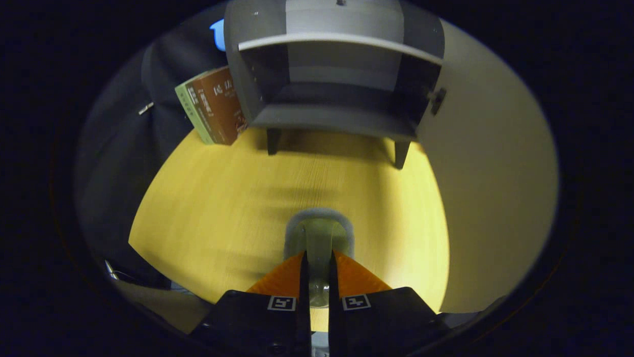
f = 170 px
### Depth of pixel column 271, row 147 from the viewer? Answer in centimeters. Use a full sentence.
Pixel column 271, row 147 is at a depth of 37.4cm.

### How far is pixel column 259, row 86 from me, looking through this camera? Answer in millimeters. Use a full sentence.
Looking through the camera, pixel column 259, row 86 is about 276mm away.

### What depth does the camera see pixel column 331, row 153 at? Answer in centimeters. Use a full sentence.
Measured from the camera, pixel column 331, row 153 is 38.7cm away.

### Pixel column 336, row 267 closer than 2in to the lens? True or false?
False.

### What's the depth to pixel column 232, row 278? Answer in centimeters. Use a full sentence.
Pixel column 232, row 278 lies at roughly 22.8cm from the camera.

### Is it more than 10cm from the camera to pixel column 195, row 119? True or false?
True.

